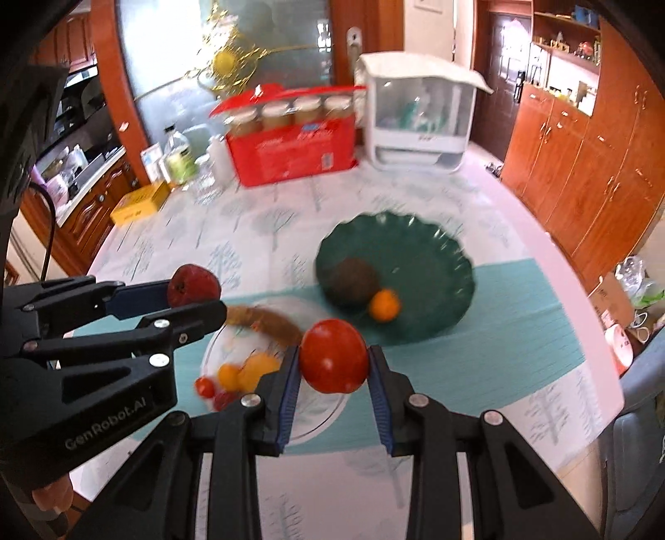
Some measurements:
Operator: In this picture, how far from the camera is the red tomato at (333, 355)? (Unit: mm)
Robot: 105 millimetres.
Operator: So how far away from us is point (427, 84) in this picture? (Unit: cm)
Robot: 40.1 centimetres.
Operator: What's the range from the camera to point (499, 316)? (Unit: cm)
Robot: 32.4 centimetres.
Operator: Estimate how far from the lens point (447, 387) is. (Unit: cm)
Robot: 27.4 centimetres.
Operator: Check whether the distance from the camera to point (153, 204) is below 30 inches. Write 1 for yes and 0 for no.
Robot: 1
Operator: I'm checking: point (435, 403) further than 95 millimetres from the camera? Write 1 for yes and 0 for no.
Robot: 0
